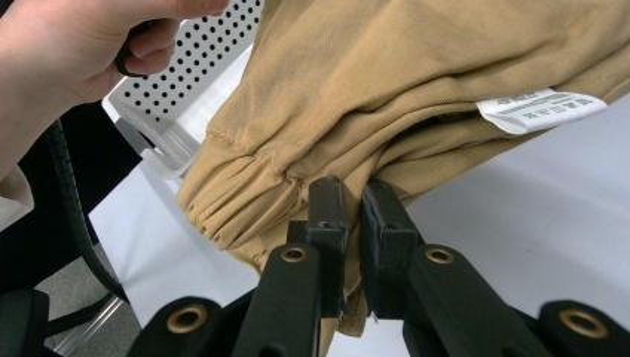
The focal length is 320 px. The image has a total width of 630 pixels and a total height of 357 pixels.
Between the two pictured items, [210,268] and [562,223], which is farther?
[210,268]

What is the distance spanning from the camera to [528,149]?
0.246 m

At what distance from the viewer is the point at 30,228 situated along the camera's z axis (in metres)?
0.998

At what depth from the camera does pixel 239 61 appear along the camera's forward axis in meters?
0.450

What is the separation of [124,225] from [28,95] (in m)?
0.246

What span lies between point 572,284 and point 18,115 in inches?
13.16

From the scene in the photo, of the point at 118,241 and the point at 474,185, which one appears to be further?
the point at 118,241

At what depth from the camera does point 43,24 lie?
15.1 centimetres

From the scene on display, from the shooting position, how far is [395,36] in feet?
0.313

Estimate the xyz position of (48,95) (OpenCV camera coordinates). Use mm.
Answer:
(-149, -46, 179)

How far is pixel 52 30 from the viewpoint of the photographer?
0.153m

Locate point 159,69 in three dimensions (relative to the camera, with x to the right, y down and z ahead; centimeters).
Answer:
(-9.9, -7.0, 20.7)

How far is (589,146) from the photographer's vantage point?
23.1cm

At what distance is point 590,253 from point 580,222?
21 mm

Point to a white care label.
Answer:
(538, 107)

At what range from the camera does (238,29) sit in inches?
17.29

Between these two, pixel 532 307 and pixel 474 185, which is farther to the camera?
pixel 474 185

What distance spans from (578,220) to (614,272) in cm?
3.5
